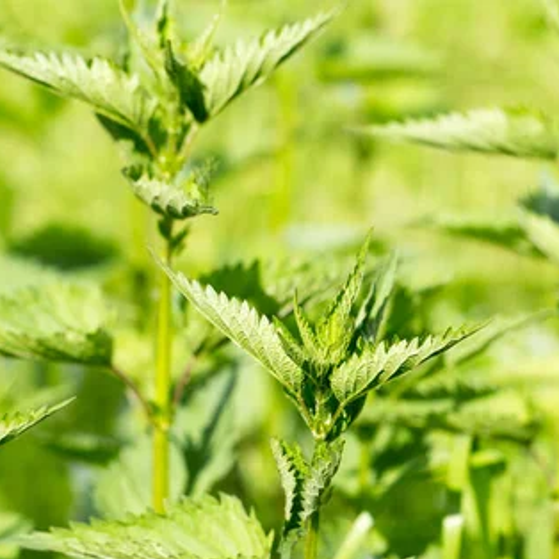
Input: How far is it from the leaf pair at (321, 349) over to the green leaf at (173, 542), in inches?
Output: 3.4
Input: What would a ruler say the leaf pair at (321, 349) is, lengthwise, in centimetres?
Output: 9.1
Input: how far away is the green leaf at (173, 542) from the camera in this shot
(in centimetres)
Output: 58.3
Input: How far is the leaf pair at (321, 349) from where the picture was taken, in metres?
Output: 0.547
